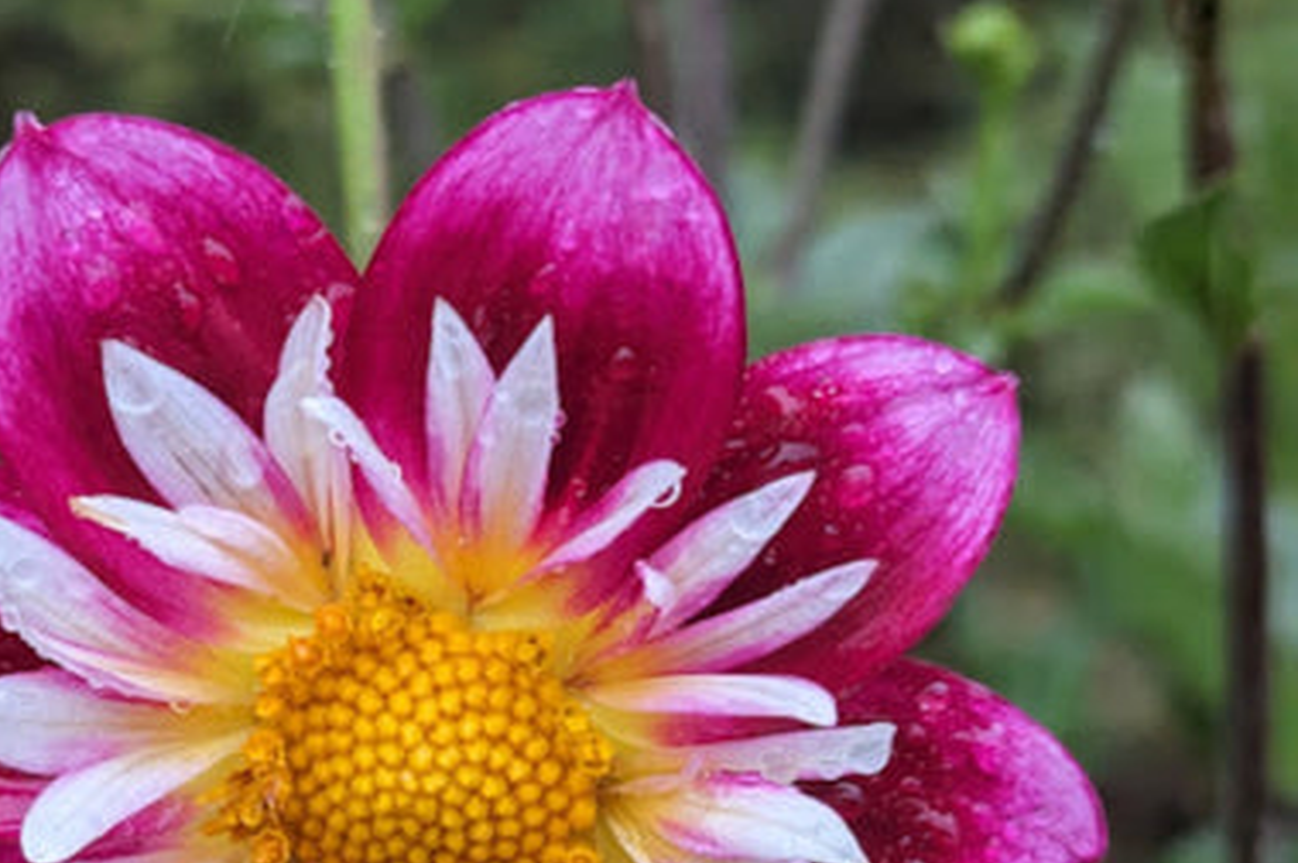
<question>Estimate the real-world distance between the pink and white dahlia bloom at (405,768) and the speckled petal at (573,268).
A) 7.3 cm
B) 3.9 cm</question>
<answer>B</answer>
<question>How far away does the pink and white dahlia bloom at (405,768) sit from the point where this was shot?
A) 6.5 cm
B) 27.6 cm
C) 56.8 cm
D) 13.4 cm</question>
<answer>B</answer>
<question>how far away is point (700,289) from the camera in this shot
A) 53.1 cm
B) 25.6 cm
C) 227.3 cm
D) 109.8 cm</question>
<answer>B</answer>
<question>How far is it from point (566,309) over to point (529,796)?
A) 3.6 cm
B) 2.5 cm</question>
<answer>A</answer>
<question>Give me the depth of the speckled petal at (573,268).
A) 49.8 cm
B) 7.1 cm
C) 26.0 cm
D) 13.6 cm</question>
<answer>C</answer>
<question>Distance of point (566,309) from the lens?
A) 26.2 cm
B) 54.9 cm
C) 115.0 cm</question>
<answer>A</answer>
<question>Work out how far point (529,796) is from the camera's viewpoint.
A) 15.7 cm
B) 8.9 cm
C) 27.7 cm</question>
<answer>C</answer>
